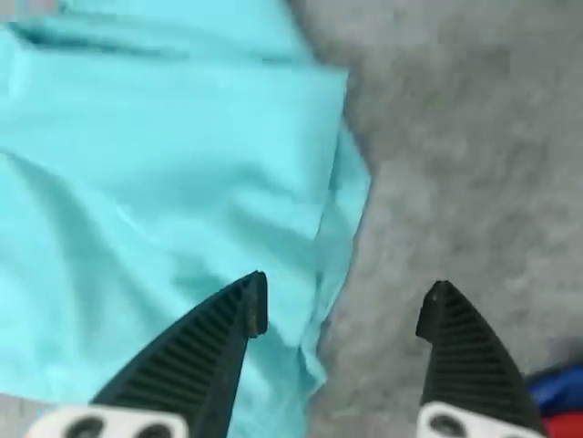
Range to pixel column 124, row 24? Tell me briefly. Around 0.149m.
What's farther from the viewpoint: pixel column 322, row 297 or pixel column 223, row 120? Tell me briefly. pixel column 322, row 297
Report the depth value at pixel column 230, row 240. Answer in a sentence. I'd say 0.182m.
